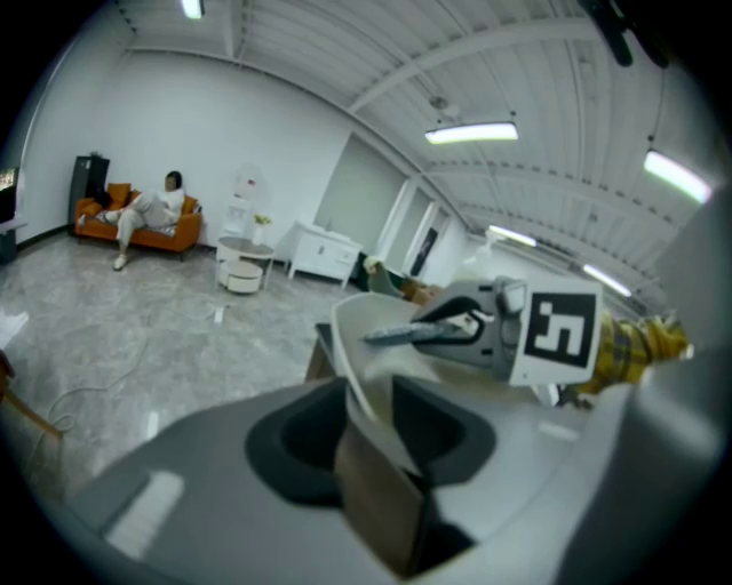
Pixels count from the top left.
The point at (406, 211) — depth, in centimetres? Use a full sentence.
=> Seen from the camera, the point at (406, 211) lies at a depth of 341 centimetres.
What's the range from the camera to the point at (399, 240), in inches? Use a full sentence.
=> Along the camera's viewing axis, the point at (399, 240) is 150 inches out.
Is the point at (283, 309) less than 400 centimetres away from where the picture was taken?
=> yes
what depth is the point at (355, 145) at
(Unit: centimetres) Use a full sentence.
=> From the viewpoint of this photo, the point at (355, 145) is 232 centimetres away.
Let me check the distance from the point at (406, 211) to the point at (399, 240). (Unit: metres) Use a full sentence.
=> Measured point to point, the point at (406, 211) and the point at (399, 240) are 0.66 metres apart.
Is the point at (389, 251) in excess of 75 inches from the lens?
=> yes
